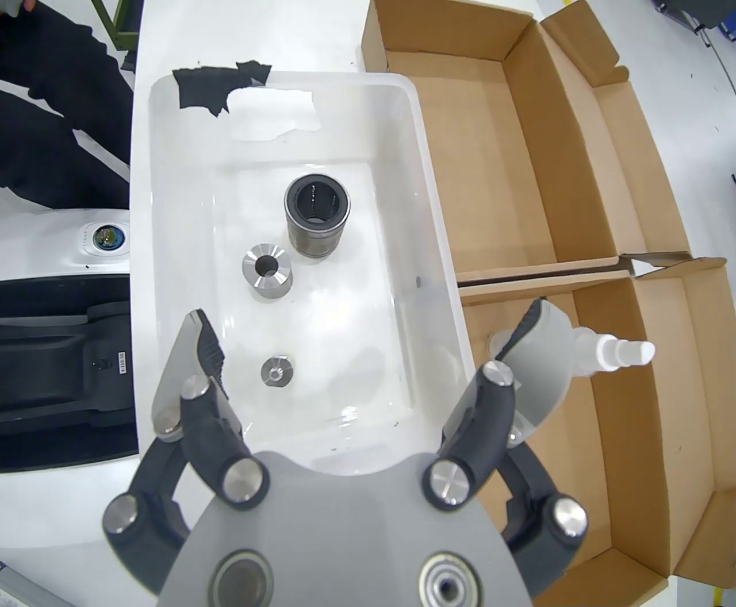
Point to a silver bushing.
(x=268, y=269)
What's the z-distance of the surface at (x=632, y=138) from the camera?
39 centimeters
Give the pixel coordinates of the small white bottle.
(x=609, y=353)
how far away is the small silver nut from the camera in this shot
23 centimeters
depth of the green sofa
I can't spot any green sofa.
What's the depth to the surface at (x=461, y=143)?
33 centimeters
